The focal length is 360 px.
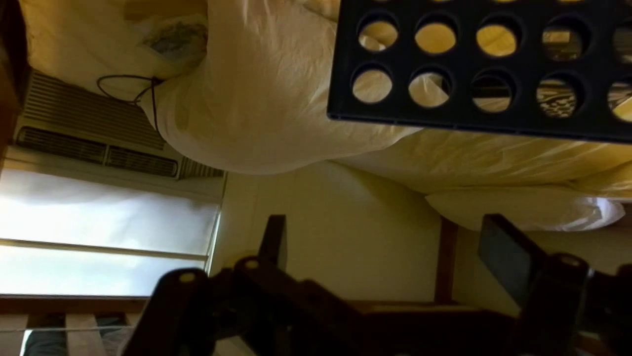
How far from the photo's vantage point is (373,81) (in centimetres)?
55.4

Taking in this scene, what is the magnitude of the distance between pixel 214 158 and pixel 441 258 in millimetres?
1583

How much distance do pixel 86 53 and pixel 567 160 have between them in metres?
1.246

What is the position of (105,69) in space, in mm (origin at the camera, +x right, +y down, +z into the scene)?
(-454, -236, 776)

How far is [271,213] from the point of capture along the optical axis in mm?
1410

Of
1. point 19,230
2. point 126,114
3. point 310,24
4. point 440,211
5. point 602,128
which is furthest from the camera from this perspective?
point 440,211

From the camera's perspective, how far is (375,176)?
5.576 feet

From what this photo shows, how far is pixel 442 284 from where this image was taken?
1.940m

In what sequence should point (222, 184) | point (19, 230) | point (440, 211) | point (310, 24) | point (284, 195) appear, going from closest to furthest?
1. point (310, 24)
2. point (19, 230)
3. point (222, 184)
4. point (284, 195)
5. point (440, 211)

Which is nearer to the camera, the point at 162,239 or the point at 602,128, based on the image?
the point at 602,128

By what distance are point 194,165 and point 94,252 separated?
15.63 inches

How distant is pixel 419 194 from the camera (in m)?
1.865

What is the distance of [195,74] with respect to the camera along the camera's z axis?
601 mm

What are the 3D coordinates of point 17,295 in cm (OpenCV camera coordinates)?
(-79.4, 30.5, 95.8)

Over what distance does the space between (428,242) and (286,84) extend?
63.13 inches

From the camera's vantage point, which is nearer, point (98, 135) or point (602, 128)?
point (602, 128)

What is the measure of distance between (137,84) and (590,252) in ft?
5.764

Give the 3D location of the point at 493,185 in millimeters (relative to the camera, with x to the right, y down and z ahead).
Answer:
(711, 19, 1469)

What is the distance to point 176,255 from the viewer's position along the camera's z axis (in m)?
1.218

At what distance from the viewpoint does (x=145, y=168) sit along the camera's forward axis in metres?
1.159

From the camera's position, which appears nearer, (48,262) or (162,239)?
(48,262)

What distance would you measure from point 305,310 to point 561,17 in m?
0.219

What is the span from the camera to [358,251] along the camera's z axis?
64.78 inches
